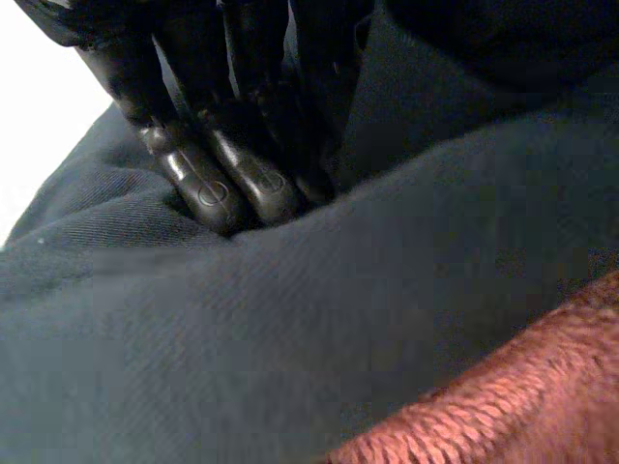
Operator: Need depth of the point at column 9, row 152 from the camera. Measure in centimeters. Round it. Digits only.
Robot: 41
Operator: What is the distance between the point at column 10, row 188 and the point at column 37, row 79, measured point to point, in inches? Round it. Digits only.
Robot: 5
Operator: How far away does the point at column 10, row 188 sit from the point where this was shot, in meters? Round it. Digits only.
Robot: 0.42
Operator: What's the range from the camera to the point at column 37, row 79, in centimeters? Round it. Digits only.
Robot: 40
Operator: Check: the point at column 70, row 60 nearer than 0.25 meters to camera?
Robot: no
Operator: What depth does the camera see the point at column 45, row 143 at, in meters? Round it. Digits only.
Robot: 0.42
